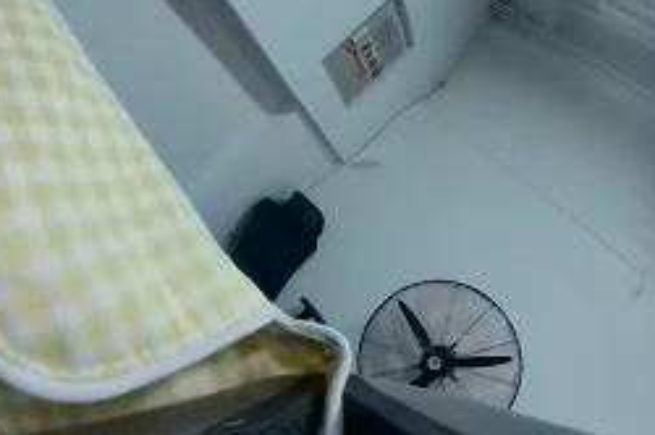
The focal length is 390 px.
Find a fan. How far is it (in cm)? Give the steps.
Position in the image: (438, 334)
Edges: (370, 319), (521, 354)
Size in pixels = √((521 - 370)² + (354 - 319)²) = 155 px
Physical size ≈ 75.8 cm
Depth = focal length × physical size / size in pixels = 390 × 75.8 / 155 = 190.7 cm
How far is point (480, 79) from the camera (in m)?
2.584
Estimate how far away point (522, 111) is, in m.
2.423
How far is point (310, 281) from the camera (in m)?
2.422
